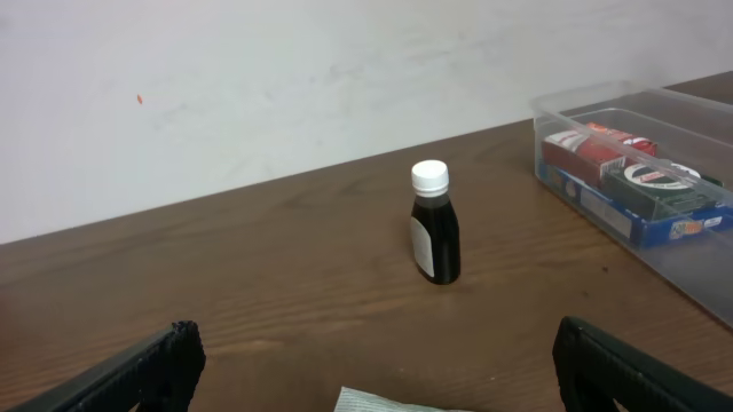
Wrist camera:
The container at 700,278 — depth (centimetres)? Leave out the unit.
27.3
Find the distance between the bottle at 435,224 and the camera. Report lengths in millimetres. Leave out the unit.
313
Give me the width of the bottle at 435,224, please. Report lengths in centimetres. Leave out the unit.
4.0
